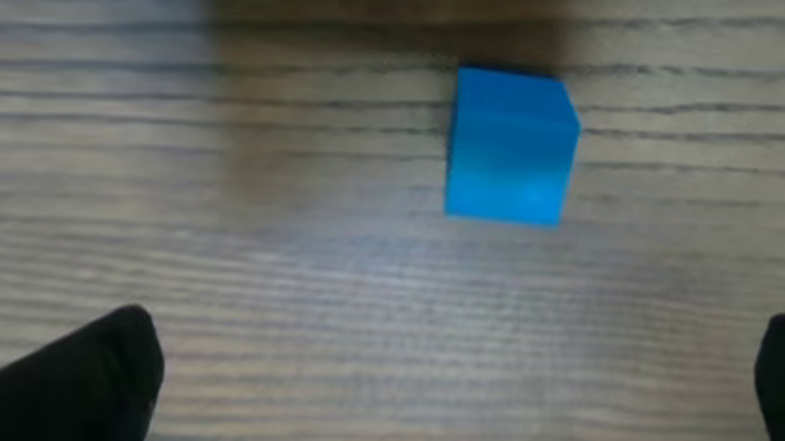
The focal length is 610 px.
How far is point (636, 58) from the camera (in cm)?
15.3
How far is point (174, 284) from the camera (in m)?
0.19
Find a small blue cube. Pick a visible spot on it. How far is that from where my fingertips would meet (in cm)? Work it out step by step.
Where the fingertips would meet: at (461, 337), depth: about 9.8 cm
Small blue cube: at (511, 172), depth: about 13.5 cm
Forward = object depth - fingertip depth = 13.5 - 9.8 = 3.7 cm
Right of the fingertips: about 1.1 cm
Down from the fingertips: about -2.5 cm
Distance = sqrt(forward^2 + right^2 + down^2) = sqrt(3.7^2 + 1.1^2 + (-2.5)^2) = 4.6 cm
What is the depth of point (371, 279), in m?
0.19
